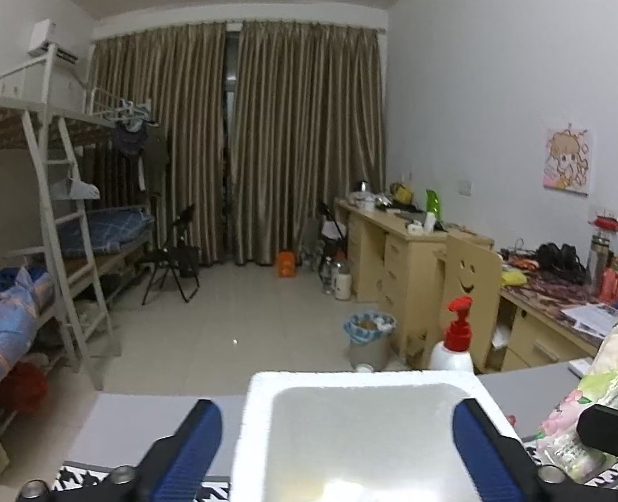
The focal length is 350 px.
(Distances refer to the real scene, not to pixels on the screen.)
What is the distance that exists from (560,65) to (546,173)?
0.581 metres

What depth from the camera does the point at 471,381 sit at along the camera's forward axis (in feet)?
0.768

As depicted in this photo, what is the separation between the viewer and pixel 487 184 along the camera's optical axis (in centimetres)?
192.3

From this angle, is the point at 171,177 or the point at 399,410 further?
the point at 171,177

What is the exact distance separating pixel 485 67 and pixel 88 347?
3131mm

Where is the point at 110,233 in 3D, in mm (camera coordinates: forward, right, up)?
(2809, -1792, 225)

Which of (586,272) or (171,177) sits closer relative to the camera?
(586,272)

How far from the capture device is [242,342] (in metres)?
2.123

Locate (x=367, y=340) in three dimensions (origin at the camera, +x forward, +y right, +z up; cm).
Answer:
(170.3, 29.2, -44.8)

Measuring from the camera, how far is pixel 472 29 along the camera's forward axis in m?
1.897

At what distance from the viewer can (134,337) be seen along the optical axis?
2.118 meters

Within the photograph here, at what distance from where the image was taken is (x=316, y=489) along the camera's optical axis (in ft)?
0.805

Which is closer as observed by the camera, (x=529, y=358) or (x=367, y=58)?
(x=529, y=358)

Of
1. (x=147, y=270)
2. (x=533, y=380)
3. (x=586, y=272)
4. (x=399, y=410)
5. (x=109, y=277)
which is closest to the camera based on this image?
(x=399, y=410)

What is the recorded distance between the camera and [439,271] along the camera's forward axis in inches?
57.23

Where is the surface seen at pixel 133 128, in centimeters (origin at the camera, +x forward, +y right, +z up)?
(248.1, -142.1, 104.6)

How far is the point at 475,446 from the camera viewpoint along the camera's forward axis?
84 millimetres

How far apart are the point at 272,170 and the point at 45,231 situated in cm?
247.6

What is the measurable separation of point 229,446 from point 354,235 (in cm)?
255.2

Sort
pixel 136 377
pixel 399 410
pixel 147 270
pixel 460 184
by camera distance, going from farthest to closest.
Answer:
pixel 147 270, pixel 460 184, pixel 136 377, pixel 399 410

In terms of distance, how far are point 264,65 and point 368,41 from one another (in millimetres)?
1192

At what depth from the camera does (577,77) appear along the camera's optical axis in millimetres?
1108

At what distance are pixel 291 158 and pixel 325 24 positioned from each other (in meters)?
1.641
